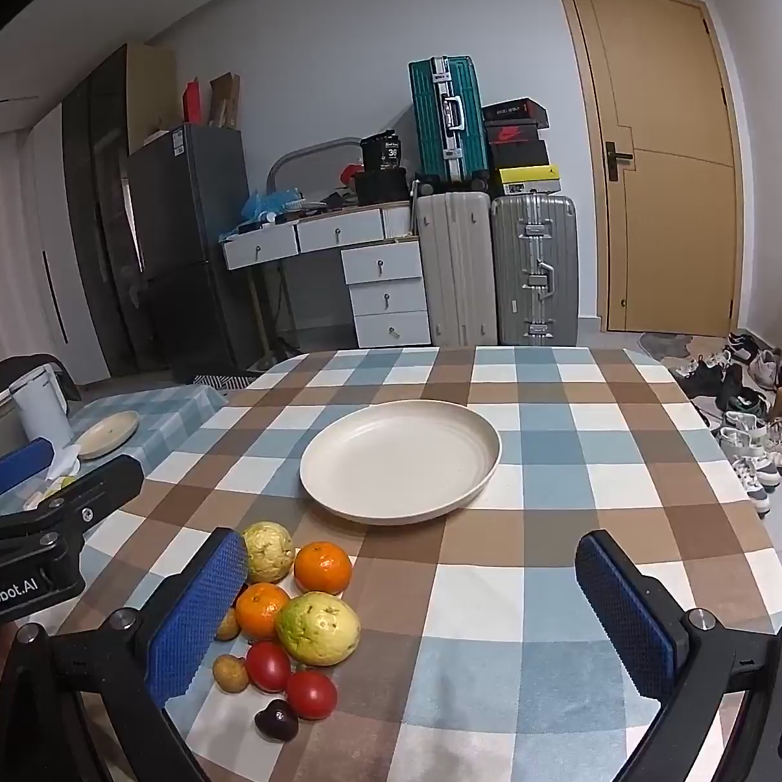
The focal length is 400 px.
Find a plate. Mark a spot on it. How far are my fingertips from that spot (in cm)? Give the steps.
Where the fingertips would meet: pixel (414, 535), depth: about 12.9 cm
Plate: pixel (398, 461), depth: about 40.9 cm
Forward = object depth - fingertip depth = 40.9 - 12.9 = 28.0 cm
Right of the fingertips: about -1.4 cm
Down from the fingertips: about 0.0 cm
Distance = sqrt(forward^2 + right^2 + down^2) = sqrt(28.0^2 + (-1.4)^2 + 0.0^2) = 28.0 cm
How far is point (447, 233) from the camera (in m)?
1.492
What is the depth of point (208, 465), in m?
0.451
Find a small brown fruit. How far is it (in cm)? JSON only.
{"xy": [229, 668], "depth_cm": 19.8}
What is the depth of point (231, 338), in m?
1.944
